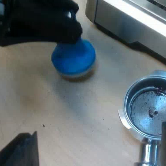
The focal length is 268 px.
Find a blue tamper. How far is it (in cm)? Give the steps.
Pixel: (73, 59)
Edge pixels: (53, 64), (95, 53)
Apparent size = sqrt((95 - 53)^2 + (64 - 53)^2) = 43 px
Actual size ≈ 5.0 cm
Depth = focal length * actual size / apparent size = 268 * 5.0 / 43 = 31.2 cm
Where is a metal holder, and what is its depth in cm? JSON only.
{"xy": [156, 108], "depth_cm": 25.5}
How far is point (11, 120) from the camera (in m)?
0.306
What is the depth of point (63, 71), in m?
0.303
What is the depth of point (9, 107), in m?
0.314
